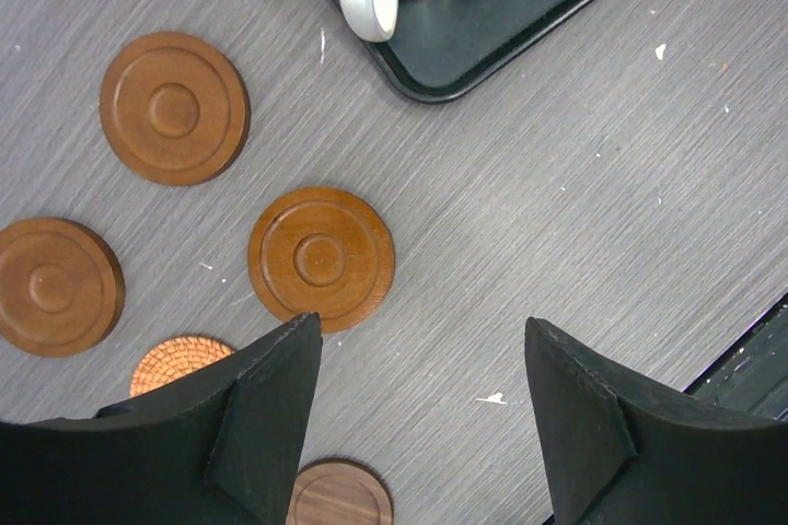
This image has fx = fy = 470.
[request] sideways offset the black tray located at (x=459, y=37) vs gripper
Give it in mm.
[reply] Something like 24 mm right.
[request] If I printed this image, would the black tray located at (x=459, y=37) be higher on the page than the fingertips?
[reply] Yes.
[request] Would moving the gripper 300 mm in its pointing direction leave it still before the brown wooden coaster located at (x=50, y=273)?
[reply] no
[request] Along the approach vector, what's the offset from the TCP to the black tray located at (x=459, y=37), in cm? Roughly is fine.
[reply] 26 cm.
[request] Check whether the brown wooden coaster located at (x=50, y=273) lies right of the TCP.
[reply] no
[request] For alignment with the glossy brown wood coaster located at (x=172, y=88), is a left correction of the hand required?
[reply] yes
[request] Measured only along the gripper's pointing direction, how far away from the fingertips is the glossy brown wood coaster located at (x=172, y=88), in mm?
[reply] 238 mm ahead.
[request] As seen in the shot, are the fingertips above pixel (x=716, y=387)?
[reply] Yes.
